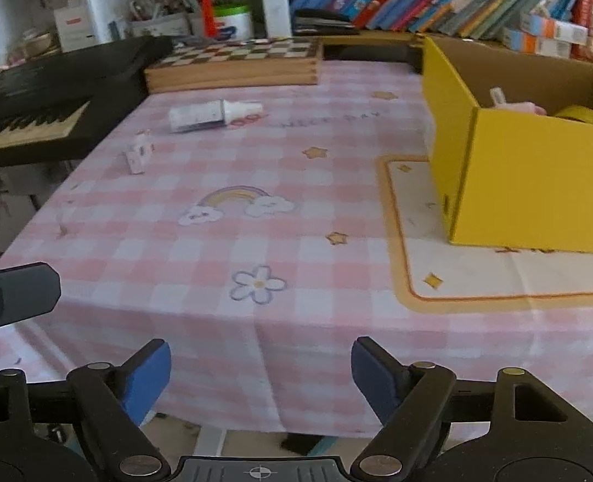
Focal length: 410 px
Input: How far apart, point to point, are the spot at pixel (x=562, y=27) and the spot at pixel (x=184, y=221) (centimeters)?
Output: Approx. 79.5cm
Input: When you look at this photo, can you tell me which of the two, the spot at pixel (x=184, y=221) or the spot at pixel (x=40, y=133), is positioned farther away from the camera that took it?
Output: The spot at pixel (x=40, y=133)
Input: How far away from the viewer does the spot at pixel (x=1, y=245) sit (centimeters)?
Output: Approx. 121.6cm
